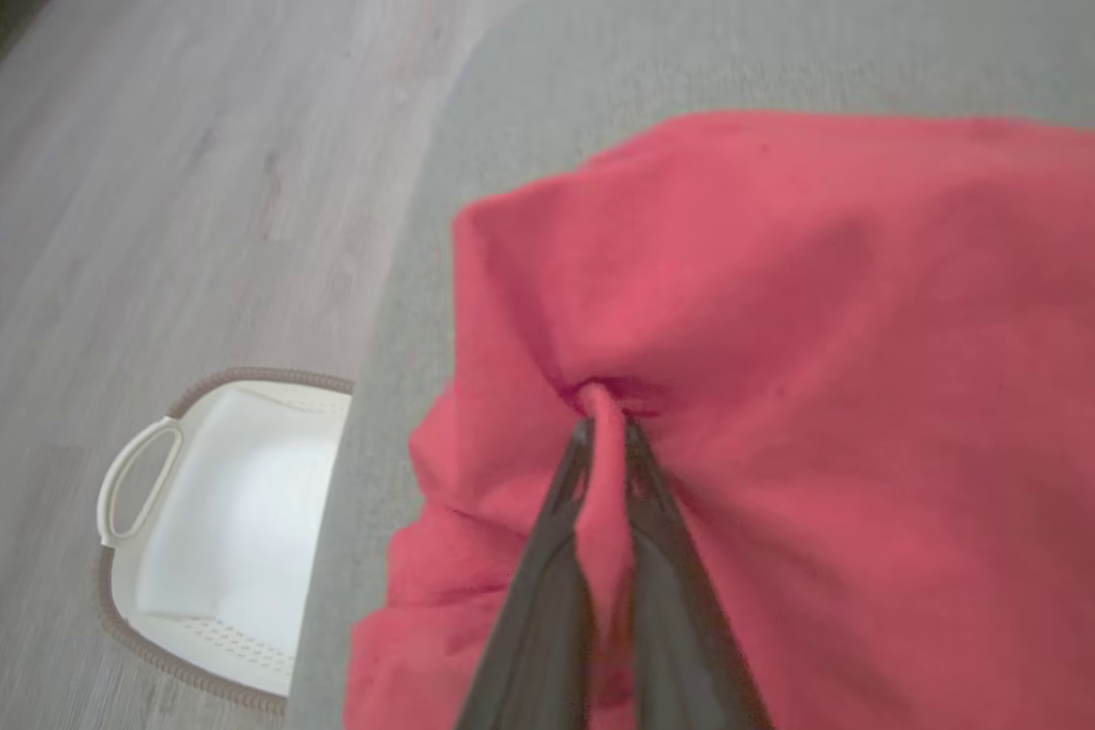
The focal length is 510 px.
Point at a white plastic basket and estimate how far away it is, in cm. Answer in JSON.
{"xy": [206, 564], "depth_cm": 44.8}
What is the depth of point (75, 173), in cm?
92.4
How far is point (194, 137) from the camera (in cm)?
88.6
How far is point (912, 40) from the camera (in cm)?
17.7
